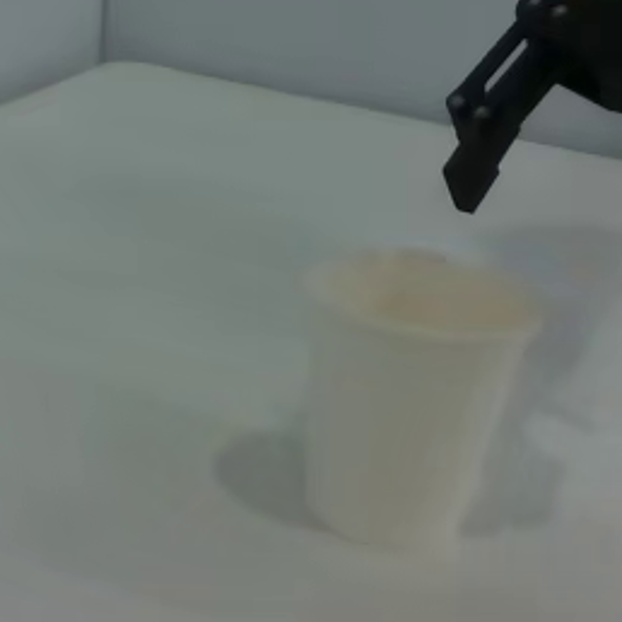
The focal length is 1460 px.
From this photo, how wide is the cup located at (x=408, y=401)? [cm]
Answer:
6.0
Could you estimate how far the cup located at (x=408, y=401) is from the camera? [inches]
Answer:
17.5
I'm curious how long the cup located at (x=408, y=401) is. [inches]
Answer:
3.9
